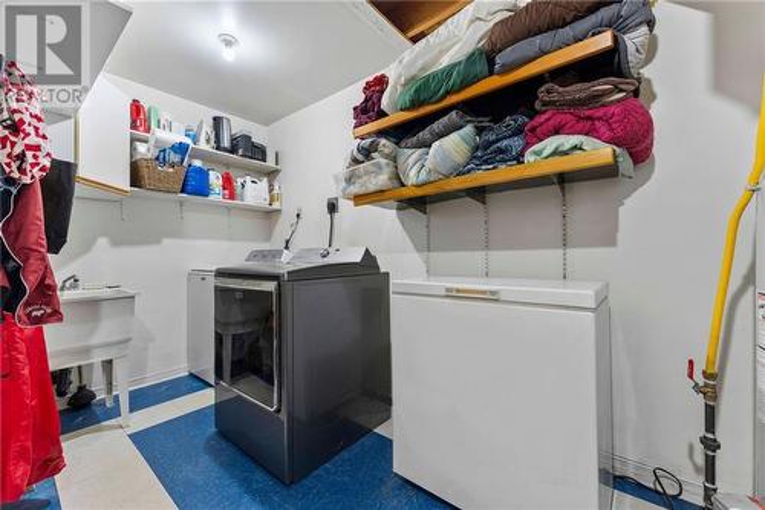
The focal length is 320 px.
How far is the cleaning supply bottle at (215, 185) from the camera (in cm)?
278.5
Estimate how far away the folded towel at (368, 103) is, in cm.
196.1
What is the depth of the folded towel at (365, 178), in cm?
180.5
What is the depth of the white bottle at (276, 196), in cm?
320.7
